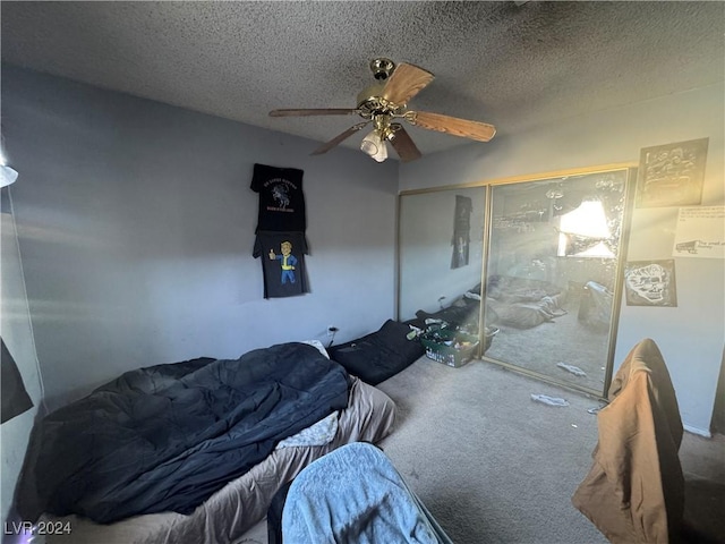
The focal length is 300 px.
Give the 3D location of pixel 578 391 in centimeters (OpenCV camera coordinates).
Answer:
(187, 104, 257)

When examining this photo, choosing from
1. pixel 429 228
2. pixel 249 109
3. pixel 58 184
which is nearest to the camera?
pixel 58 184

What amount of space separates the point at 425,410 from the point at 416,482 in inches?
26.8

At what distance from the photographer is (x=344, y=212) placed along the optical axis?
329 cm

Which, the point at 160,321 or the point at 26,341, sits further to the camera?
the point at 160,321

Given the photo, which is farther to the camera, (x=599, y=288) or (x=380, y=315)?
(x=380, y=315)

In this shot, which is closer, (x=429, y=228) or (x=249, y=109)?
(x=249, y=109)

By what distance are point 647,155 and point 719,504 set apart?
211 cm

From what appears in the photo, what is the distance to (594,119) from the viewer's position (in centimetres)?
232

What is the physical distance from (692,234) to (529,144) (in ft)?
4.38

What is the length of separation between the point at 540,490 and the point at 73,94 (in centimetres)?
359

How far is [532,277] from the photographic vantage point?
109 inches

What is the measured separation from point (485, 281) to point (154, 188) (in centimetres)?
301

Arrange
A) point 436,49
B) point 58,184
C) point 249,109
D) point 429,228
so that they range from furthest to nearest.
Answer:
point 429,228 > point 249,109 > point 58,184 > point 436,49

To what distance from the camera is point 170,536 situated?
118cm

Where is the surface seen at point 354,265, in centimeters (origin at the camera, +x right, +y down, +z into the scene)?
(-10, -7, 344)

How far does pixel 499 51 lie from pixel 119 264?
8.75 ft

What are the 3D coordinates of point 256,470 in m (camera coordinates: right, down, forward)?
(-0.52, 0.98, 1.46)

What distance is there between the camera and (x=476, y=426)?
2.17m

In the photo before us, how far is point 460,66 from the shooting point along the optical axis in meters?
1.65

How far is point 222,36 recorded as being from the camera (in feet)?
4.58

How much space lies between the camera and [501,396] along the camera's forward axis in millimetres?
2557

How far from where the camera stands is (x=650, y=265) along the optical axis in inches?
84.2
